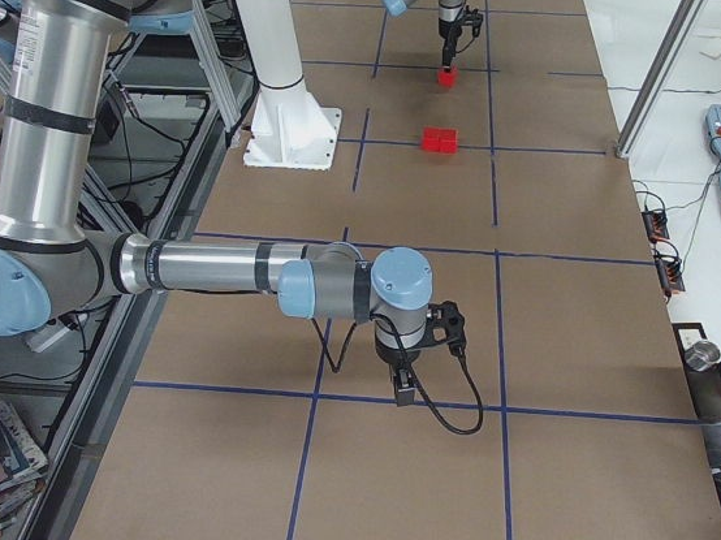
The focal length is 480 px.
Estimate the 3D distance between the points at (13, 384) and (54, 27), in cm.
181.4
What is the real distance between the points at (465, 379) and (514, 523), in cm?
28.8
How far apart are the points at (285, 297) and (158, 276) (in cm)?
25.3
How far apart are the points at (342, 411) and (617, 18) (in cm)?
204.0
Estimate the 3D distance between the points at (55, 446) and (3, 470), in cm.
16.5
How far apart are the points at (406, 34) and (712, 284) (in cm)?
135.9
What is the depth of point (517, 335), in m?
1.108
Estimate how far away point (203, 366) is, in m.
1.064
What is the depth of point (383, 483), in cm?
92.9
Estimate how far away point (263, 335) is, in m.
1.110
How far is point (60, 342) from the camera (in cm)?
187.4
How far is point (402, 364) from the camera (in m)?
0.730
